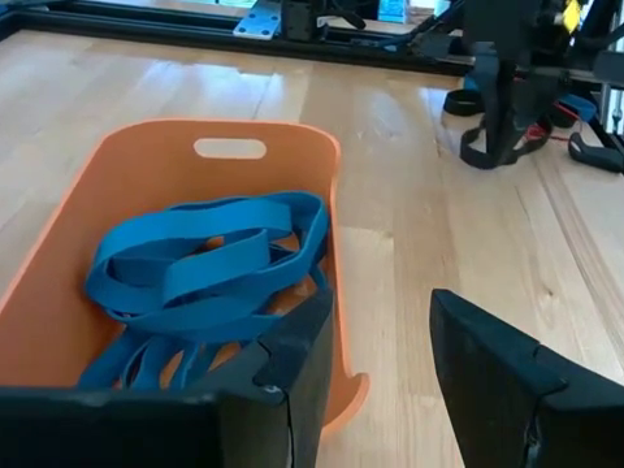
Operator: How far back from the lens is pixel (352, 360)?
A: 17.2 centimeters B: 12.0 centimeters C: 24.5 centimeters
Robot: C
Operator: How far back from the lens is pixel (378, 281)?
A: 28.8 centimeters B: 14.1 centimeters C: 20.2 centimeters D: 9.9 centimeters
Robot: A
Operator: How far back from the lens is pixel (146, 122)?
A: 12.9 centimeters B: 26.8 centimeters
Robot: B
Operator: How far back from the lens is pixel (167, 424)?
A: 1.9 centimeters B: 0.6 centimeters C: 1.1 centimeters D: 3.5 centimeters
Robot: D
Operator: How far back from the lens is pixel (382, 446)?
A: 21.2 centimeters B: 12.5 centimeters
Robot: A
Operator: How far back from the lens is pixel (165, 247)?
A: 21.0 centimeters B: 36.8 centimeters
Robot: A
